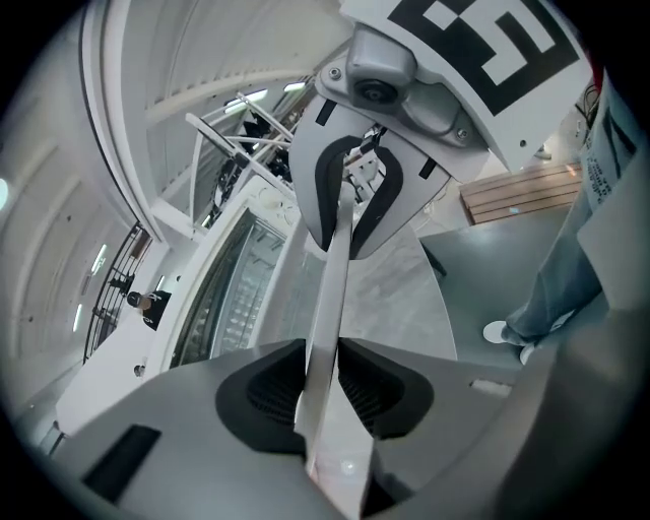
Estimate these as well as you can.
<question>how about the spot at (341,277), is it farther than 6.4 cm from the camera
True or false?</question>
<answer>True.</answer>
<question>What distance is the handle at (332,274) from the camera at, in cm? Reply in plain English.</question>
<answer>About 10.6 cm from the camera.</answer>
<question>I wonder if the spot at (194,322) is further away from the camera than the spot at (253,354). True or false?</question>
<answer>True.</answer>
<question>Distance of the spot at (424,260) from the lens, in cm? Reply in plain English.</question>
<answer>Around 22.9 cm.</answer>
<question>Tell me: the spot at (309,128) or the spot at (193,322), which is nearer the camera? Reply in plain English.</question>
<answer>Should be the spot at (309,128).</answer>
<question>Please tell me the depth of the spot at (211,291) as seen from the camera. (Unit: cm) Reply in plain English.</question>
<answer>Estimated at 20.0 cm.</answer>
